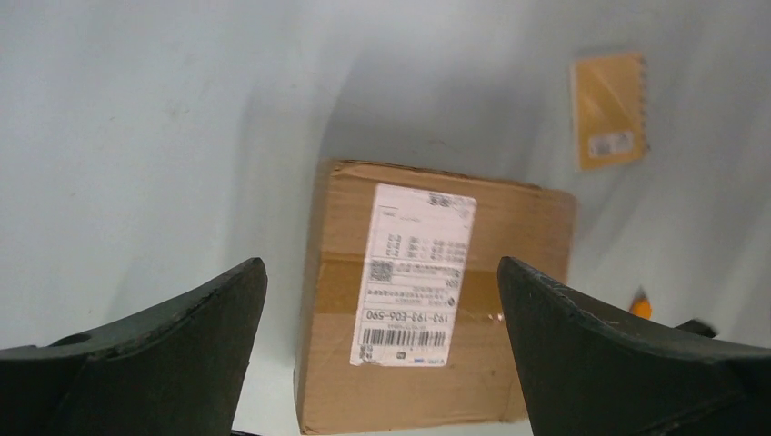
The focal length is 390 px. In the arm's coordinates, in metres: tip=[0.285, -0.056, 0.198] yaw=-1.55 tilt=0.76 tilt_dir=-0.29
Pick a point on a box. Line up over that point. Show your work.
Box: at (432, 222)
Spot straight below the gripper: (336, 219)
Offset right in the image ≈ 0.068 m
Offset up in the image ≈ -0.006 m
Image right, in the arm's axes = (cos(yaw), sin(yaw)) = (cos(-1.55), sin(-1.55)) = (0.021, -1.000)
Image up, in the arm's axes = (-sin(yaw), cos(yaw)) = (1.000, 0.021)
Move = offset right · image right + offset up · image up = 0.068 · (0.021, -1.000) + (-0.006) · (1.000, 0.021) = (-0.005, -0.068) m
New position = tip + move = (0.285, -0.056) + (-0.005, -0.068) = (0.280, -0.124) m
Distance to move = √((-0.005)² + (-0.068)²) = 0.068 m
Lined up to begin with (within 0.02 m)? 0.068 ≥ 0.02, so no
